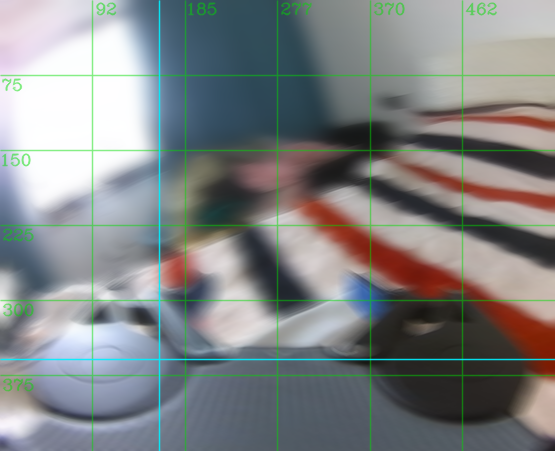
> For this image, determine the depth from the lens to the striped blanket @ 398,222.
0.521 metres
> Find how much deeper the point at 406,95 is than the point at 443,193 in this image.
0.690 metres
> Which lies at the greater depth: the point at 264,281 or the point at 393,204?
The point at 393,204
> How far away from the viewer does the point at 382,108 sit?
1.474 metres
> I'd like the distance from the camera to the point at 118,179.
1.507 metres
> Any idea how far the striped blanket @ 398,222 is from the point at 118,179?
1.710 metres
